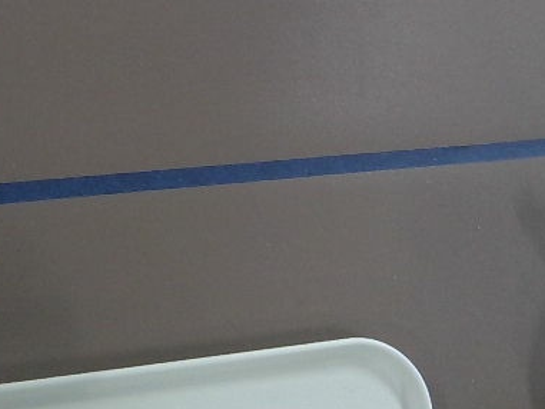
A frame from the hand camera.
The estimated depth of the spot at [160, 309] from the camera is 30cm.
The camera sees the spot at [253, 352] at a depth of 30cm.
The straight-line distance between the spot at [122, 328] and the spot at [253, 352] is 6cm.
